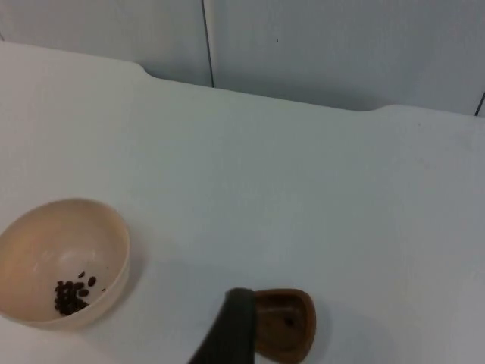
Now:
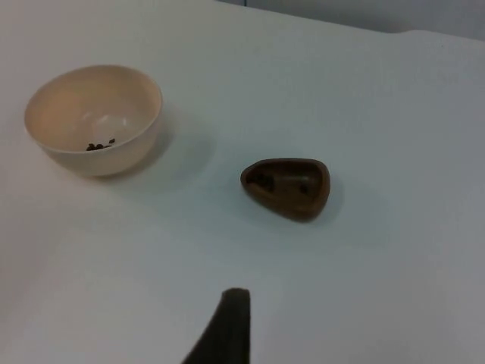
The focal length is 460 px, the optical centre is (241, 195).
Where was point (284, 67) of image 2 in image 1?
[255, 162]
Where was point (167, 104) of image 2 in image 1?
[137, 221]
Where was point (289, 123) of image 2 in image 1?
[267, 234]
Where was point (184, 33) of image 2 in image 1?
[149, 129]
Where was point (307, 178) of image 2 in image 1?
[291, 308]
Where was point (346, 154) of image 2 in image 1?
[329, 268]
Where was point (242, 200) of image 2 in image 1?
hidden
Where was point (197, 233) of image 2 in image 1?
out of view
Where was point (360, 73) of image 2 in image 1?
[334, 163]
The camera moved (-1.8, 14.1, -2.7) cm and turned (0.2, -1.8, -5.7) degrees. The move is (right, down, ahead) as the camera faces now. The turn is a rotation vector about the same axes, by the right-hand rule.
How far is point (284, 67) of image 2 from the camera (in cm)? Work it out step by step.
Same point in image 1: (255, 162)
Lens distortion: small
Corrected for the turn = (255, 162) rotated by (-0.2, 1.8, 5.7) degrees = (273, 166)
Shift in y = 166 - 67 = 99 px
Pixels from centre = 166 - 195 = -29 px
Depth = (focal length * move down - pixels from centre * move ahead) / shift = (460 * 14.1 - (-29) * (-2.7)) / 99 = (6486 - 78.3) / 99 = 6407.7 / 99 = 64.7 cm
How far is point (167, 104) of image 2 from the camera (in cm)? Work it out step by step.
Same point in image 1: (137, 221)
Lens distortion: small
Corrected for the turn = (137, 221) rotated by (-0.2, 1.8, 5.7) degrees = (150, 213)
Shift in y = 213 - 104 = 109 px
Pixels from centre = 213 - 195 = 18 px
Depth = (focal length * move down - pixels from centre * move ahead) / shift = (460 * 14.1 - 18 * (-2.7)) / 109 = (6486 - (-48.6)) / 109 = 6534.6 / 109 = 60.0 cm
